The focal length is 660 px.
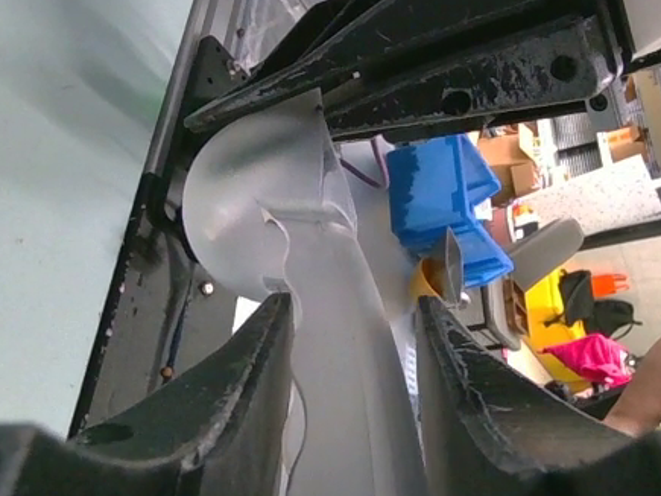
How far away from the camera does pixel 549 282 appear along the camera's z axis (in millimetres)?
3964

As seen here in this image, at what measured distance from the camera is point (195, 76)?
0.569 m

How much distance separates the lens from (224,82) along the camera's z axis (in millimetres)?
595

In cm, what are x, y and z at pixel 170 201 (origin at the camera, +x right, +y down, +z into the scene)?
(-12.2, -3.6, 50.9)

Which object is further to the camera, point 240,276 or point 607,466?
point 240,276

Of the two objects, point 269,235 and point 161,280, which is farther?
point 161,280

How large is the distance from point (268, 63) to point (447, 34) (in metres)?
0.068

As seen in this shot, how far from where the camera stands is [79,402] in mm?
416

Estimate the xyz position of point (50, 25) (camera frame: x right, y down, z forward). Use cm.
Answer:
(-19.2, -15.4, 45.4)

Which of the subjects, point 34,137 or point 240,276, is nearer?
point 240,276

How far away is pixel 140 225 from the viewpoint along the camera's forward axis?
1.597 feet

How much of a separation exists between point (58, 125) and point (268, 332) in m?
0.378

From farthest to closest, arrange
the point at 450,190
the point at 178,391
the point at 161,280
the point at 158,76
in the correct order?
the point at 450,190 → the point at 158,76 → the point at 161,280 → the point at 178,391

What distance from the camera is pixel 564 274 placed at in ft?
13.492

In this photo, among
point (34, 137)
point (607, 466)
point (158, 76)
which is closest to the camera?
point (607, 466)

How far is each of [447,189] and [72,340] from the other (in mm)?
555

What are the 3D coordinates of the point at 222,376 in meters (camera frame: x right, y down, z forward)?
(-0.015, 0.019, 0.096)

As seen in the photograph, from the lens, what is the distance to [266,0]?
72.0cm

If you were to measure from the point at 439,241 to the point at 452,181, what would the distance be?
0.262ft

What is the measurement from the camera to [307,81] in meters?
0.197

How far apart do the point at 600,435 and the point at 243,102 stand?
153 millimetres

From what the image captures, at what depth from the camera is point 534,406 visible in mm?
82
